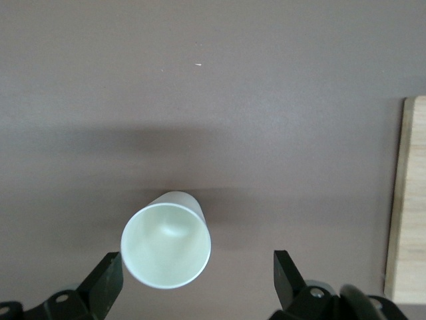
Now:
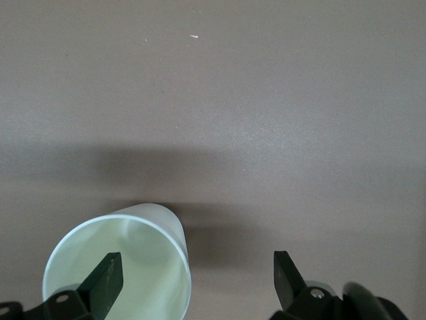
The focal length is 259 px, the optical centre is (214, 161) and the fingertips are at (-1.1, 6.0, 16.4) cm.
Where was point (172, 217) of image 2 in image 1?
[193, 200]
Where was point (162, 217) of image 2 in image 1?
[185, 200]
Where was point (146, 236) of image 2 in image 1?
[176, 215]
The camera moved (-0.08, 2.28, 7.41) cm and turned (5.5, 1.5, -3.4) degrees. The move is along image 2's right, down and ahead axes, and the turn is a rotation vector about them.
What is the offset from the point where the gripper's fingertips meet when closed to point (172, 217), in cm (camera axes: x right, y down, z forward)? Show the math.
Same point in image 1: (193, 200)
Lens distortion: small
Corrected for the turn = (193, 200) rotated by (-5.5, -1.5, 3.4) degrees = (183, 224)
Disparity in x = 183 - 172 = 11 px
Pixels from centre = 183 - 214 = -31 px
Depth = (focal length * move right - pixels from centre * move ahead) / disparity = (259 * (-0.08) - (-31) * 7.41) / 11 = (-20.72 - (-229.71)) / 11 = 208.99 / 11 = 19.0 cm
Right of the camera = (x - centre x) * depth / focal length = (172 - 214) * 19.0 / 259 = -3.1 cm
Down from the camera = (y - centre y) * depth / focal length = (217 - 161) * 19.0 / 259 = 4.1 cm
From the fingertips = (right, down, depth) - fingertips = (-3.1, 4.1, 19.0) - (-1.1, 6.0, 16.4) = (-2.0, -1.9, 2.6) cm
Between the fingers? no
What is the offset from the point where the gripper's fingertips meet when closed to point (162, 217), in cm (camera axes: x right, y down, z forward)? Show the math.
Same point in image 1: (185, 200)
Lens distortion: small, but the shift is too small to rely on once the turn is undone
Estimated depth ~ 16.9 cm
Right of the camera = (x - centre x) * depth / focal length = (162 - 214) * 16.9 / 259 = -3.4 cm
Down from the camera = (y - centre y) * depth / focal length = (217 - 161) * 16.9 / 259 = 3.7 cm
From the fingertips = (right, down, depth) - fingertips = (-3.4, 3.7, 16.9) - (-1.1, 6.0, 16.4) = (-2.3, -2.3, 0.5) cm
Between the fingers? no
